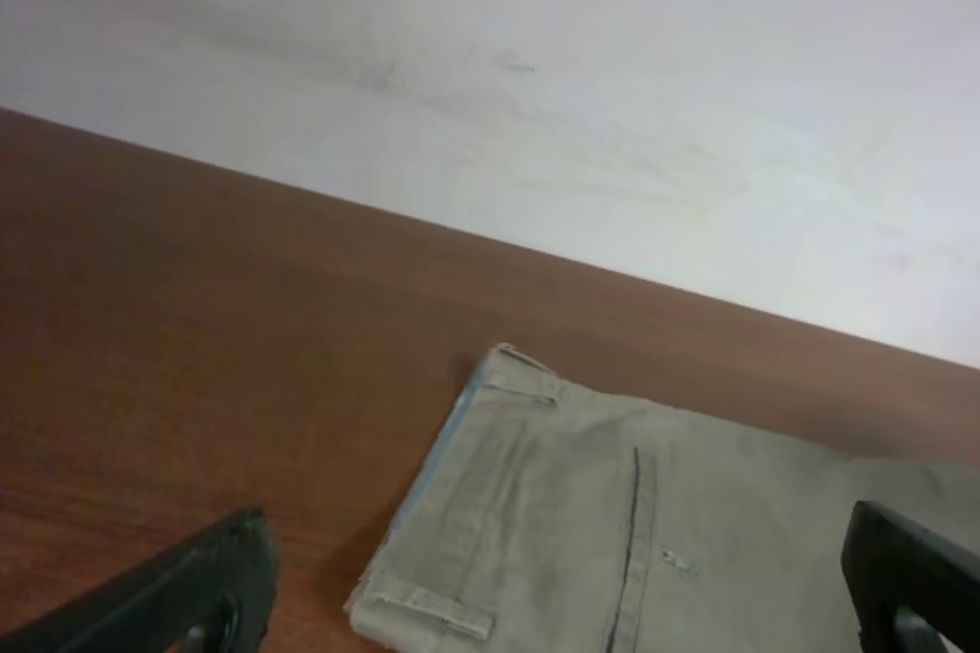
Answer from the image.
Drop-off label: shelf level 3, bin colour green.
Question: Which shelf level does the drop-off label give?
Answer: Shelf level 3

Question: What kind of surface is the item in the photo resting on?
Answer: It is resting on a brown surface that looks like wood.

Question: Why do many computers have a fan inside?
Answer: The fan moves air over hot parts so they don't overheat.

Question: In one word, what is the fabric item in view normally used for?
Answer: Wearing

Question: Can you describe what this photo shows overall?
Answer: A piece of khaki or greyish-tan cloth, which looks like a folded garment, lies on a brown surface. A pale, slightly marked area fills the top of the view, and two dark gripper fingers reach in from the lower left and lower right.

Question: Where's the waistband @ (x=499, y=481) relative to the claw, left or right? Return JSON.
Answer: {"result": "left"}

